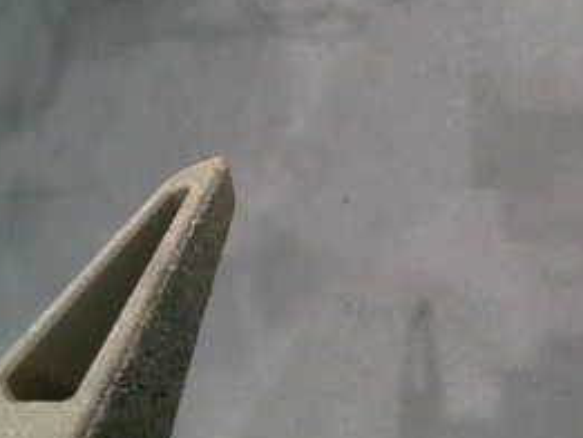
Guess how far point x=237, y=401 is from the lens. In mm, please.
approximately 324 millimeters
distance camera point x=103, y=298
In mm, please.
approximately 101 millimeters
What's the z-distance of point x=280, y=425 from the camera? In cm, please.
approximately 32 centimeters
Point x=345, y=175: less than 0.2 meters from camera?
no
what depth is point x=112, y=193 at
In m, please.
approximately 0.36 meters
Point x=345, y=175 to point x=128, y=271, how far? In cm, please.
approximately 22 centimeters
